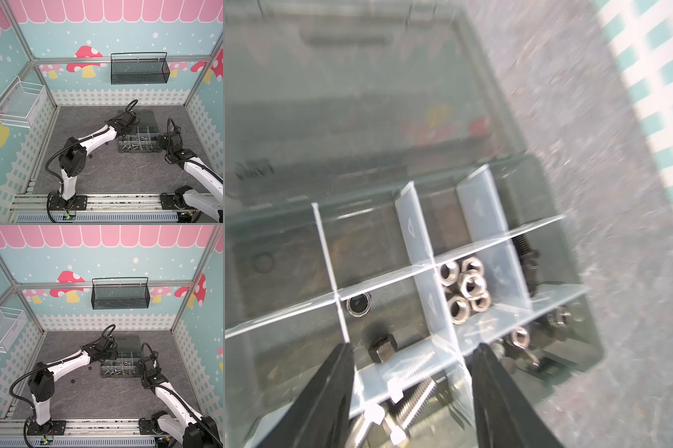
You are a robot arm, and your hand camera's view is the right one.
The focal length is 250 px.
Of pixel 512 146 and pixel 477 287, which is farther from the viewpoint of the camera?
pixel 512 146

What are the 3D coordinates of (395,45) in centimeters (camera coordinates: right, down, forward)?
(-6.2, -18.9, 27.1)

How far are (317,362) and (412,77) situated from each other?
28.0cm

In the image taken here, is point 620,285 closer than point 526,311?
No

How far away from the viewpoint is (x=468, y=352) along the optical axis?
0.19 meters

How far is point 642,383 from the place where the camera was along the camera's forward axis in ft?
1.16

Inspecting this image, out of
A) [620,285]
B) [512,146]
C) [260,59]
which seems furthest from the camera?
[620,285]

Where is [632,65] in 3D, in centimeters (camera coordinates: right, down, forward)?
(32.1, -26.5, 49.3)

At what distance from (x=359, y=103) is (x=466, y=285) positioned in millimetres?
202

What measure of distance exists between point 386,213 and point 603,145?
346mm

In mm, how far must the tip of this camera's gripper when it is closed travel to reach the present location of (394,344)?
126

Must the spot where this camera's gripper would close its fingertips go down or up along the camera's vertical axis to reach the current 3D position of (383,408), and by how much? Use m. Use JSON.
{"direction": "down", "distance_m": 0.084}

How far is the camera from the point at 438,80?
29.0cm

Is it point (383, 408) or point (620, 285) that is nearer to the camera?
point (383, 408)

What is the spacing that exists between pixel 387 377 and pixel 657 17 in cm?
62.3

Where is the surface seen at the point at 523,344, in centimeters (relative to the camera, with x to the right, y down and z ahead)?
(6.9, 10.8, 25.8)

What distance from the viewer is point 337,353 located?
0.273 feet

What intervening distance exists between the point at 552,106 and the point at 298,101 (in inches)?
12.93

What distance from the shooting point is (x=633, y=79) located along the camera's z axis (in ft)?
1.63

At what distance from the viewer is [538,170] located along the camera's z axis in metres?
0.27

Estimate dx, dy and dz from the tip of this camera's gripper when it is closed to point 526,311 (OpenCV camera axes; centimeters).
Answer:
(7.9, 2.0, 13.3)

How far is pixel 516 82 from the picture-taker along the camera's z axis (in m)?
0.35

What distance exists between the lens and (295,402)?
63 mm

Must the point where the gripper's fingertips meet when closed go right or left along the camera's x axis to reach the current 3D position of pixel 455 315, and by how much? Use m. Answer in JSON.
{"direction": "right", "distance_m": 0.021}

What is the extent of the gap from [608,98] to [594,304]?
0.991 feet

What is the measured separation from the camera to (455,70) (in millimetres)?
304

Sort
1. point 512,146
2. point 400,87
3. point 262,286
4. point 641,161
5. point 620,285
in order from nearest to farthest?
point 262,286, point 400,87, point 512,146, point 620,285, point 641,161
